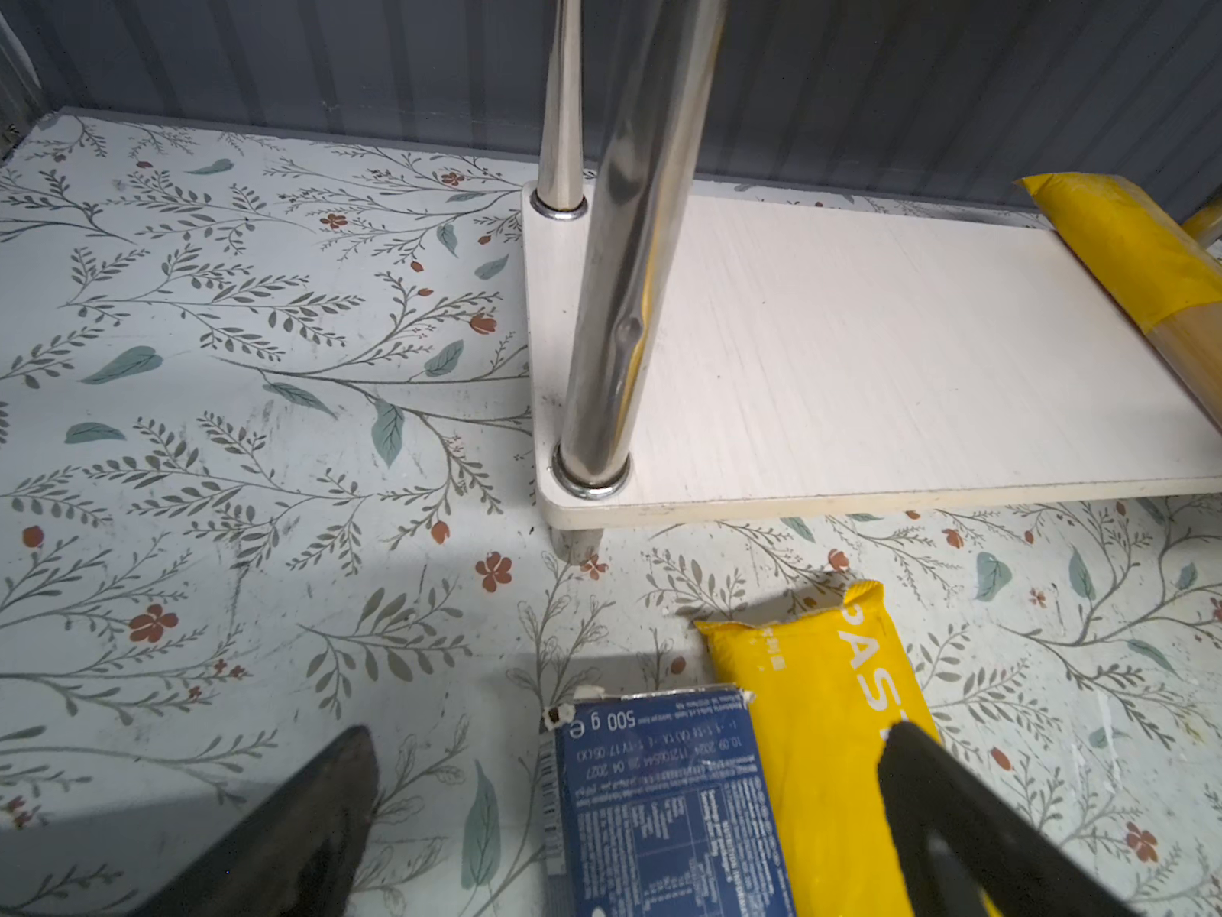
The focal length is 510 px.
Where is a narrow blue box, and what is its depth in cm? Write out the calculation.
Pixel: (661, 823)
Edge pixels: (544, 823), (769, 799)
Size in the image = sqrt((769 - 544)^2 + (823 - 799)^2) = 226 px
Real size: about 7.8 cm
Distance = focal length * real size / size in the image = 510 * 7.8 / 226 = 17.6 cm
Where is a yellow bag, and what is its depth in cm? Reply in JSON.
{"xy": [823, 666], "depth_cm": 20.5}
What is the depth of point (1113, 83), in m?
0.487
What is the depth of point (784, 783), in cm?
18.4
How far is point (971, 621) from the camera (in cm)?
26.2
